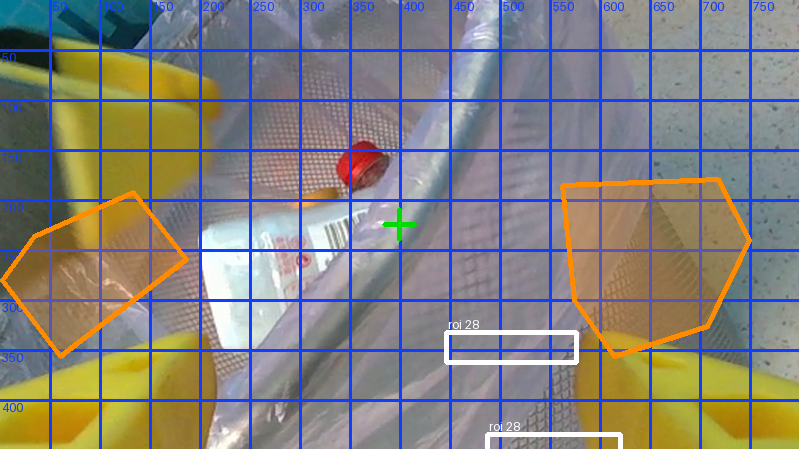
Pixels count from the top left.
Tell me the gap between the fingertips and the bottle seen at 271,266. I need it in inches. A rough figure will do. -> around 6 inches
